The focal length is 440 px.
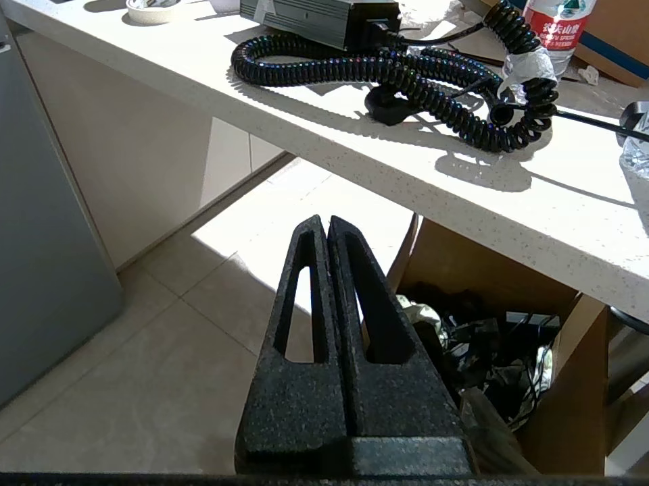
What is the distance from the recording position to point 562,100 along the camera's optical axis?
1.685ft

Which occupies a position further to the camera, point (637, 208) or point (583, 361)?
point (583, 361)

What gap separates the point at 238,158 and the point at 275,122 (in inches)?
38.01

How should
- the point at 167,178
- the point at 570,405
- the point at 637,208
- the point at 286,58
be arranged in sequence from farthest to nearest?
the point at 167,178, the point at 570,405, the point at 286,58, the point at 637,208

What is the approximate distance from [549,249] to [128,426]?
3.203ft

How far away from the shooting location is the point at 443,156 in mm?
421

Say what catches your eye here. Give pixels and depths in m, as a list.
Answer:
- counter (463, 182): 0.398 m

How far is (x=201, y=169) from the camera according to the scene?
1262 mm

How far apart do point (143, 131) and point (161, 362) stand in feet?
1.91

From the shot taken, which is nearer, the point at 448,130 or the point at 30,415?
the point at 448,130

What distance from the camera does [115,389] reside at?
3.387 ft

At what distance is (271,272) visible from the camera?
1.30m

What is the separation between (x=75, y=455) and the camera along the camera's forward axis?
3.041 ft

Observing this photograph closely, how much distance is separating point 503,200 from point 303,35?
310 mm

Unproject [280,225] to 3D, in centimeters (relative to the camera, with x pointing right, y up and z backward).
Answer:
(-14.9, 6.1, -143.3)

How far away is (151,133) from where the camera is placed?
1.05 metres

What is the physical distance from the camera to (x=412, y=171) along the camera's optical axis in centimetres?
40.4

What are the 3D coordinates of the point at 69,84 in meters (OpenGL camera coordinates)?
(-0.510, 0.319, -0.834)
